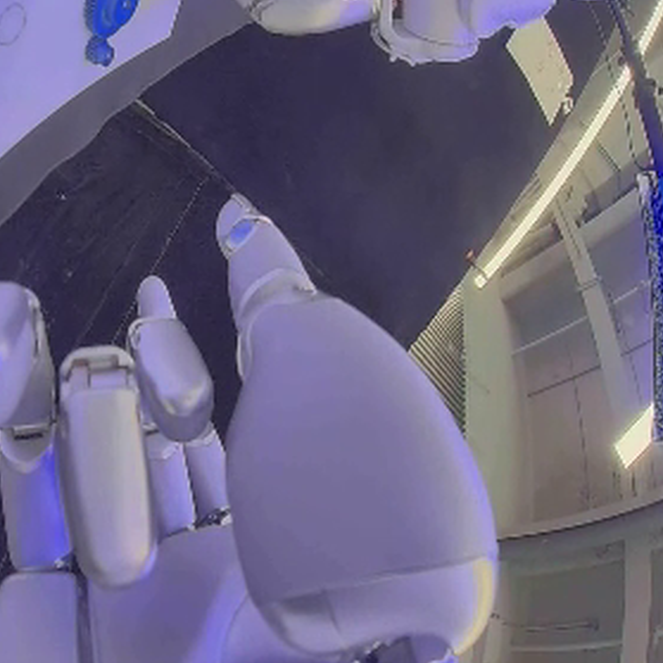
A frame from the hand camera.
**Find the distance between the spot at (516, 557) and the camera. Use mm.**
The depth is 1558 millimeters.

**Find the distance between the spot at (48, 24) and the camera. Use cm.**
The depth is 11.9 centimeters.

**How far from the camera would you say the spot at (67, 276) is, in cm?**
Around 55.1 centimeters.

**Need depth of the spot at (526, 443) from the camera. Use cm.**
Approximately 232.6 centimeters.

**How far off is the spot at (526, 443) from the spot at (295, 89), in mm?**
Straight line: 2569 millimeters.

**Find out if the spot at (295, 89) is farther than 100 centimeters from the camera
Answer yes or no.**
No.

